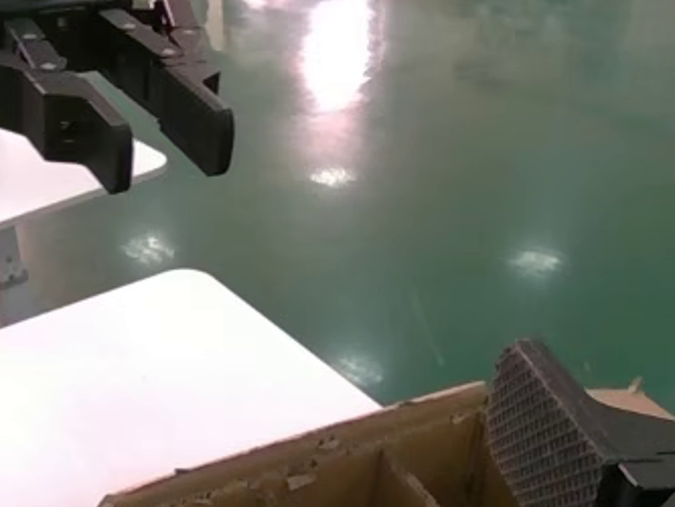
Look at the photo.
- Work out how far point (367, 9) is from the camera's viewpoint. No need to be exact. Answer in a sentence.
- The distance from the camera to point (367, 9) is 14 feet.
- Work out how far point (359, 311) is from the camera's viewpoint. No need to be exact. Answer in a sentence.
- The distance from the camera to point (359, 311) is 7 feet.
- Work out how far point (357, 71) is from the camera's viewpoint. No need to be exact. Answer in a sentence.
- The distance from the camera to point (357, 71) is 12 feet.
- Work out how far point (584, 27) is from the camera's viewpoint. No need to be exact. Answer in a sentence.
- The distance from the camera to point (584, 27) is 13 feet.
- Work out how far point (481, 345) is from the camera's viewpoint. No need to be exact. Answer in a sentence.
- The distance from the camera to point (481, 345) is 7 feet.
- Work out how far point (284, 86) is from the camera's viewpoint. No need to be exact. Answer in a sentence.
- The distance from the camera to point (284, 86) is 11 feet.
